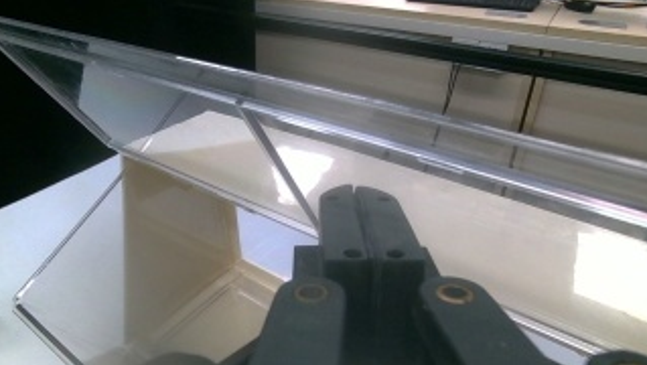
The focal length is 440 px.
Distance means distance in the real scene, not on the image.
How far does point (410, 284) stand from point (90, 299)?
0.211m

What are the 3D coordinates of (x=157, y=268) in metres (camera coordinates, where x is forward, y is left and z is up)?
(0.266, 0.101, -0.053)

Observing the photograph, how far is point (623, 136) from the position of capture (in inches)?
51.45

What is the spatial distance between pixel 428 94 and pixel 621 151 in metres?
0.612

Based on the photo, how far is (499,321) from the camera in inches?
2.49

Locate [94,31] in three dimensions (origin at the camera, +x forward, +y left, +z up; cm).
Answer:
(122.9, 64.2, 42.4)

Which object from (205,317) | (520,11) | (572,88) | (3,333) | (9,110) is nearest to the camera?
(205,317)

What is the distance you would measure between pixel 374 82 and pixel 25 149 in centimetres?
114.6

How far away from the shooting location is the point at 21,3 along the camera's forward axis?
3.489 ft

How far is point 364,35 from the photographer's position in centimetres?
121.2

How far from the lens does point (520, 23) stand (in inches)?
53.92

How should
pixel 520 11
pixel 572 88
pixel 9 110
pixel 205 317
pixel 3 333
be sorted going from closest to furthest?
pixel 205 317 → pixel 3 333 → pixel 9 110 → pixel 572 88 → pixel 520 11

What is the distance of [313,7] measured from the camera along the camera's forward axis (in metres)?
1.653

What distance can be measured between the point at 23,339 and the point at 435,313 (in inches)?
19.53

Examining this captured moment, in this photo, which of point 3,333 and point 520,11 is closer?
point 3,333

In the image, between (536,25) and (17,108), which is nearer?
(17,108)

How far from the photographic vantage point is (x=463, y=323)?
0.062m

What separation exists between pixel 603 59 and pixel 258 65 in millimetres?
1258

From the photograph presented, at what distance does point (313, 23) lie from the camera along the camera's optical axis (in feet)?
4.326

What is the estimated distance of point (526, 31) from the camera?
4.398 feet

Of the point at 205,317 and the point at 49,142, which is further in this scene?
the point at 49,142

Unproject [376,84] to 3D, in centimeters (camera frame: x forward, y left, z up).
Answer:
(165.9, -19.6, 36.6)

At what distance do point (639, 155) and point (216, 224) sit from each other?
4.675 feet
